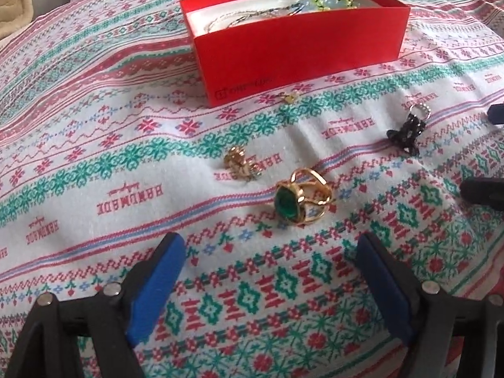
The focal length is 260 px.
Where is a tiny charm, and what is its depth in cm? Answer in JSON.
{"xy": [241, 167], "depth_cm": 14.5}
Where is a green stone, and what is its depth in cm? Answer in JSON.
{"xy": [285, 204], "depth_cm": 12.0}
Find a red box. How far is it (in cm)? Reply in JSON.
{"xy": [246, 59], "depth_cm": 15.8}
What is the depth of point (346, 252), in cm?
11.3
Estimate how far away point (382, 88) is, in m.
0.18
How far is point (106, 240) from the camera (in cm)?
11.2
